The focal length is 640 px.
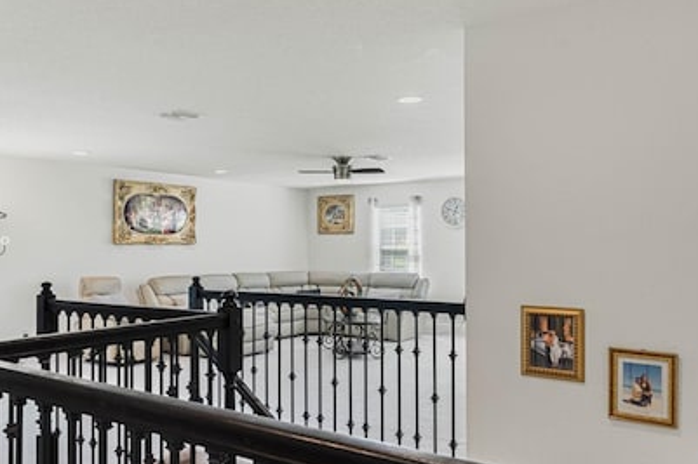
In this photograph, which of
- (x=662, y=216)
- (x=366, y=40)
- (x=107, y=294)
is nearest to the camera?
(x=662, y=216)

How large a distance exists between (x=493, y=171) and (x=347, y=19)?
0.99 metres

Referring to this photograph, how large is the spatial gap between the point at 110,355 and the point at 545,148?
6.00 metres

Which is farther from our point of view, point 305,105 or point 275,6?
point 305,105

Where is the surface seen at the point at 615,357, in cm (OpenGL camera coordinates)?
(108, -52, -278)

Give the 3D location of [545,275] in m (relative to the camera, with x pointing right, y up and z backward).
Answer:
(0.86, -0.19, -2.96)

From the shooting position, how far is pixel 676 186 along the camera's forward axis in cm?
270

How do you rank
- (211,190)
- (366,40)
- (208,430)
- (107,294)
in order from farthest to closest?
(211,190), (107,294), (366,40), (208,430)

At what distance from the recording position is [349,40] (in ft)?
11.0

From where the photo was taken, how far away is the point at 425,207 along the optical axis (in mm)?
10602

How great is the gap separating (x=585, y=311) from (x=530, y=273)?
0.28 metres

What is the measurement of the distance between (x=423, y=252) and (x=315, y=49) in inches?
290

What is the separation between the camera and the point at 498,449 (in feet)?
9.91

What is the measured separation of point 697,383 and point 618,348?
29 centimetres

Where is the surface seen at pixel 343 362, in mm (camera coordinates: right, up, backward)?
(-75, -1516, -7501)

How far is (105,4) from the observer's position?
8.88 ft

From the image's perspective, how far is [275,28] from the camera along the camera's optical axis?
3110 mm

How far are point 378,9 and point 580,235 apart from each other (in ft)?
4.35

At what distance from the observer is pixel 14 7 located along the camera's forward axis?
2695mm

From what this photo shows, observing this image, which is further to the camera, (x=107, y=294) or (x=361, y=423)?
(x=107, y=294)

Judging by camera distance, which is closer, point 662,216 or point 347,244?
point 662,216

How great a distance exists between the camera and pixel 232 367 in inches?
111

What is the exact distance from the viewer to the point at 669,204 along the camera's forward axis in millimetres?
2716
